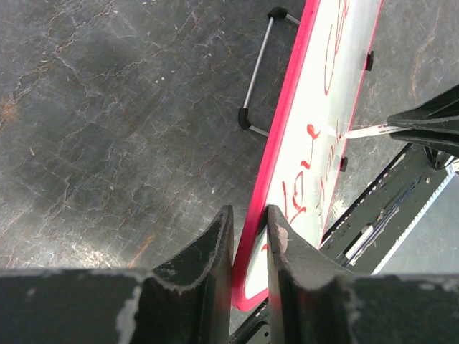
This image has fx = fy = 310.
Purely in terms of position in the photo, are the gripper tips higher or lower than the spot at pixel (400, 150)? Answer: Lower.
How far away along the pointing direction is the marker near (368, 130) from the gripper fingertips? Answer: Roughly 16.6 cm.
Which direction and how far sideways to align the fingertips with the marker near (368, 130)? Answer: Right by 12.7 cm.
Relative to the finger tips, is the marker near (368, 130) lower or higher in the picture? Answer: Higher.
